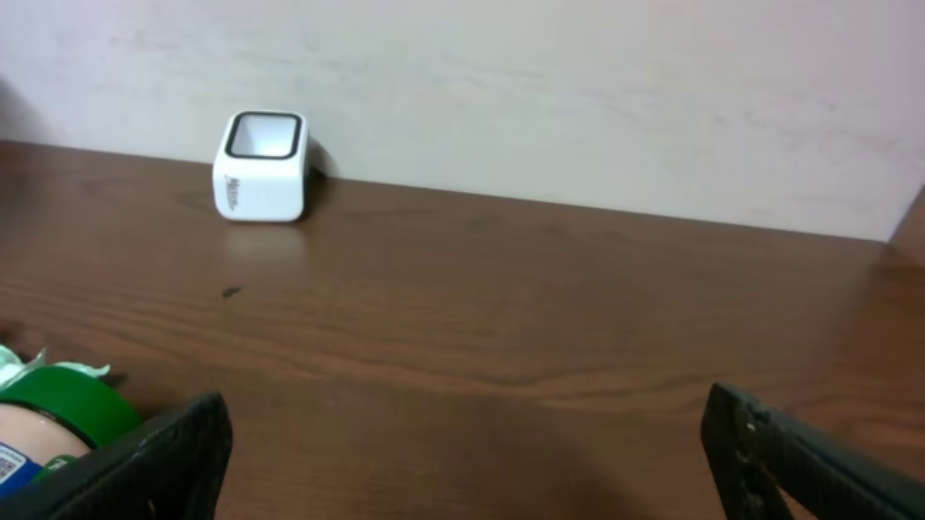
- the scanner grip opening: 9.1 cm
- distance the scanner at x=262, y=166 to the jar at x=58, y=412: 30.8 cm
